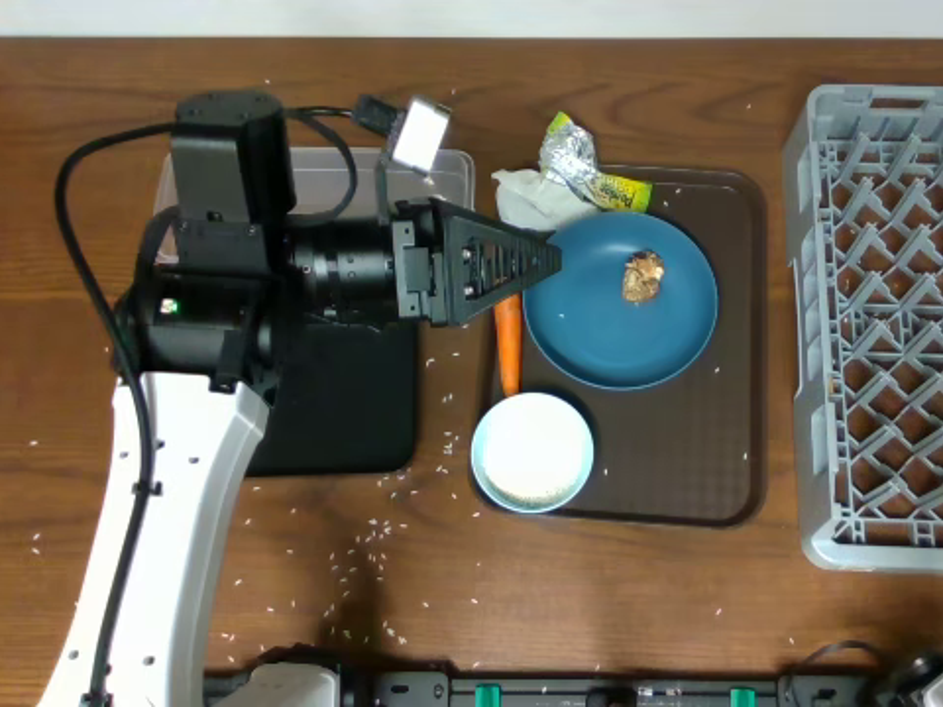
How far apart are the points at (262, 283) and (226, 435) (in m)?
0.083
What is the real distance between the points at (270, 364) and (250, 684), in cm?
27.6
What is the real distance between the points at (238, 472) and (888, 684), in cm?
55.0
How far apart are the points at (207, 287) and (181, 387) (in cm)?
5.7
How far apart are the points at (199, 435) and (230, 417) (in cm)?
1.7
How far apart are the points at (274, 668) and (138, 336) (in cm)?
33.0
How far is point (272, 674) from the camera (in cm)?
65.8
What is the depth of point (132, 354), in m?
0.452
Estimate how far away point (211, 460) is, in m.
0.439
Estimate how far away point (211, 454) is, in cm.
43.9
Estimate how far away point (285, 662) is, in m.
0.685
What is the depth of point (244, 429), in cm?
46.2
